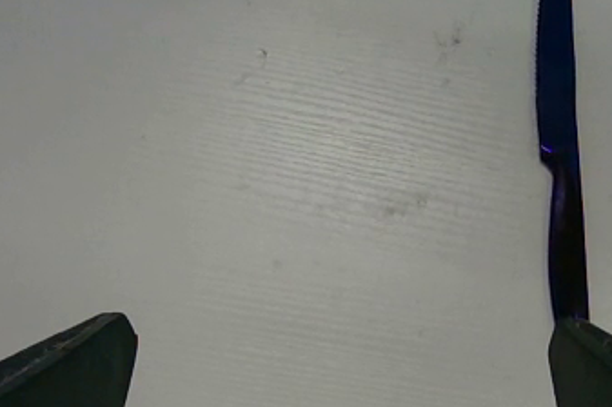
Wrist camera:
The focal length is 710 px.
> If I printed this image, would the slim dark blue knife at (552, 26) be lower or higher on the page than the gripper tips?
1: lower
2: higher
2
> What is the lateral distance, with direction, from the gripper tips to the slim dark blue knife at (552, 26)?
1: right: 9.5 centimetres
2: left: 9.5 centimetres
1
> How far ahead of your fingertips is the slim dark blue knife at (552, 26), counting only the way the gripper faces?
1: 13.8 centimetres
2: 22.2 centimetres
2
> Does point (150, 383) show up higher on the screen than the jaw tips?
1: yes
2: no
2
